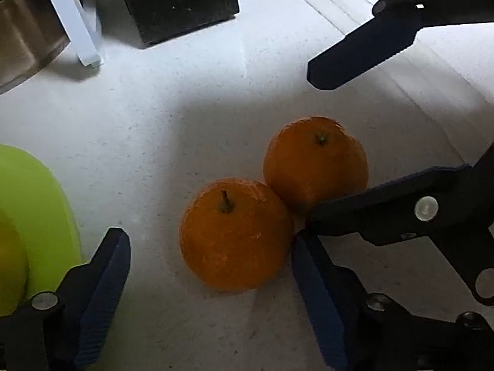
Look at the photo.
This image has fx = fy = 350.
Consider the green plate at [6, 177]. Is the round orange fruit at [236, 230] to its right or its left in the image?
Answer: Right.
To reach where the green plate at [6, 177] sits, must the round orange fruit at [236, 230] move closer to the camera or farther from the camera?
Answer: Farther.
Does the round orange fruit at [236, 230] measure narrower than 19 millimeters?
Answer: Nope.
